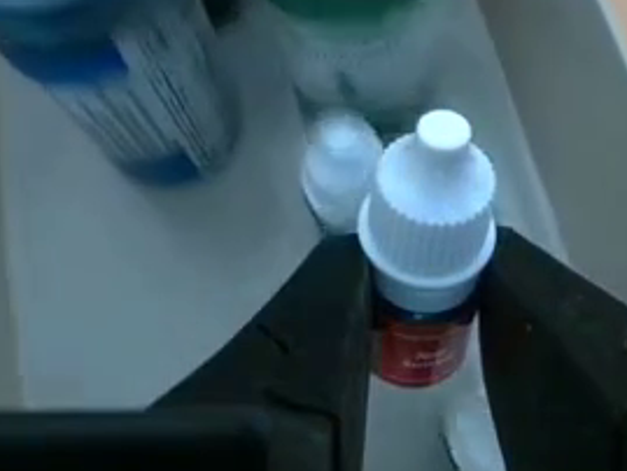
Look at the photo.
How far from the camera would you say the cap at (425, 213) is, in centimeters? 8.5 cm
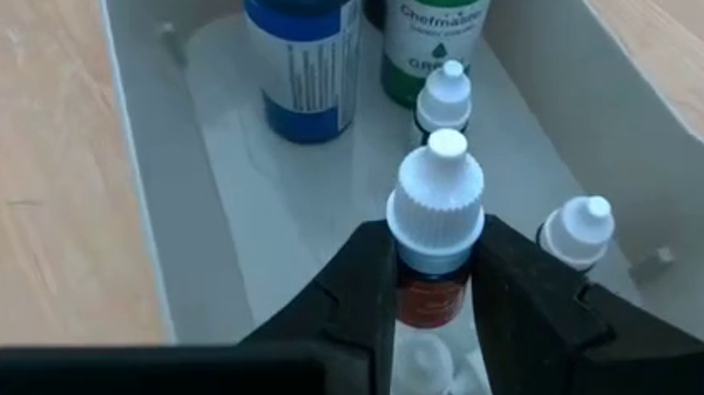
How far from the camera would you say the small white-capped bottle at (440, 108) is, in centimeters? 16.7 cm
